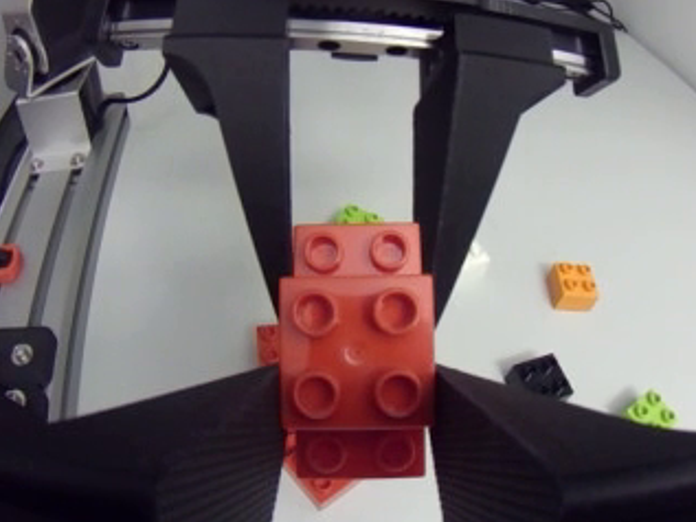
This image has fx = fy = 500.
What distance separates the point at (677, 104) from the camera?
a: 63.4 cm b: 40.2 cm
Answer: a
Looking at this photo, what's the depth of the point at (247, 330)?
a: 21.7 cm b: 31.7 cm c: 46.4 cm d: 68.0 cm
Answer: b
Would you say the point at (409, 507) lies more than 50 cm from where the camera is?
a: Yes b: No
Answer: b
